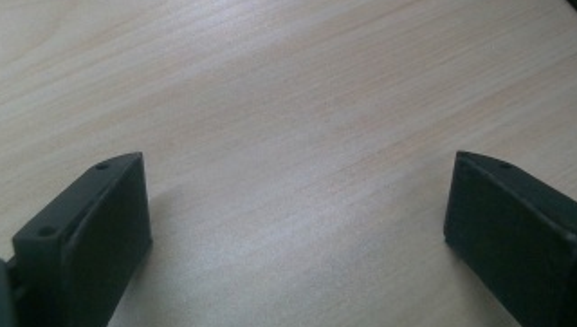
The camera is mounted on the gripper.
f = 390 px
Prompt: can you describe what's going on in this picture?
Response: it's a close-up view of a pale wood-grain surface, with a dark gripper finger on the left and another on the right. nothing is being held between them, and there's just a bit of something black in the top right corner.

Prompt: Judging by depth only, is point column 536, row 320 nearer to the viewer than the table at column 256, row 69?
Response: Yes

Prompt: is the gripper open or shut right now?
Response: it's open, with a wide gap between the two fingers.

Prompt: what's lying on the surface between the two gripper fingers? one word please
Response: nothing

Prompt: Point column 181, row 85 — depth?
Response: 12.9 cm

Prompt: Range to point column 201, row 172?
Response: 11.6 cm

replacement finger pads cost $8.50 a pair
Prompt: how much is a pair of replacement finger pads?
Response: a pair costs $8.50.

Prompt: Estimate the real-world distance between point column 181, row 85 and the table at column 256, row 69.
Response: 2.7 cm

